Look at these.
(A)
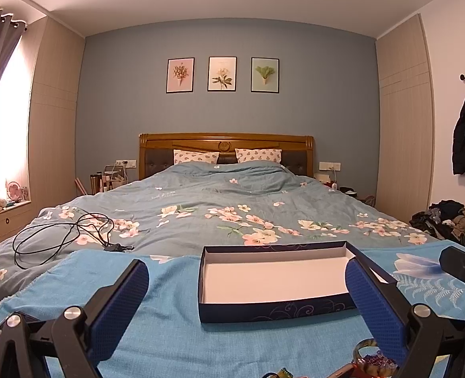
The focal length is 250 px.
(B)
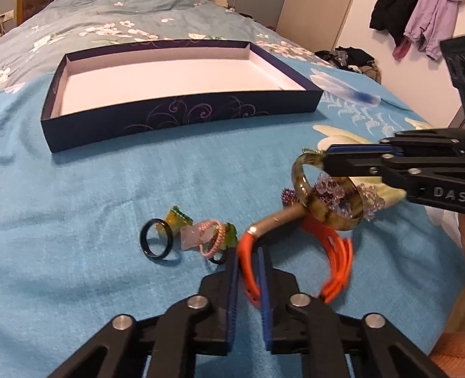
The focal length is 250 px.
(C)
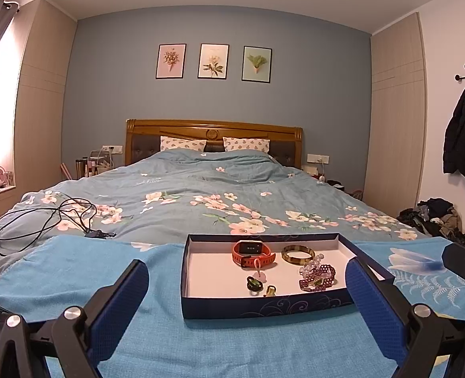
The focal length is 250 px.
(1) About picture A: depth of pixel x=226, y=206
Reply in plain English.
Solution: Maybe 3.5 feet.
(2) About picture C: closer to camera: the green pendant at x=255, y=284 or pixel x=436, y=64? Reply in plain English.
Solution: The green pendant at x=255, y=284 is nearer the lens.
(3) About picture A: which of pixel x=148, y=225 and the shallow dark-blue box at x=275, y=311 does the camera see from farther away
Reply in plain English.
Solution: Pixel x=148, y=225 sits farther back.
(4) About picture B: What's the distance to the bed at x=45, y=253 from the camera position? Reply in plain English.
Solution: About 0.4 feet.
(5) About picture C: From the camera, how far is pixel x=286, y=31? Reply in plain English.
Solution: Estimated at 7.4 feet.
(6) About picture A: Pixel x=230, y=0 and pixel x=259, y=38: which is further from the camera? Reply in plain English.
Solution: Pixel x=259, y=38 lies farther out.
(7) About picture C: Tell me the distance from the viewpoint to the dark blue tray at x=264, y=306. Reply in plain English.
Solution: Its depth is about 0.9 feet.
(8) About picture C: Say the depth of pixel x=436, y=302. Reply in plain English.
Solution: Around 0.8 feet.
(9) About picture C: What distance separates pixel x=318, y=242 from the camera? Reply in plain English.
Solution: Maybe 1.5 feet.
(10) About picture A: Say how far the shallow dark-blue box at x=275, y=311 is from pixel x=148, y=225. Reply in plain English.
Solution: About 2.5 feet, straight-line.
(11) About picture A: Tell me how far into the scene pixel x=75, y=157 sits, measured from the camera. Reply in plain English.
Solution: 8.4 feet from the camera.
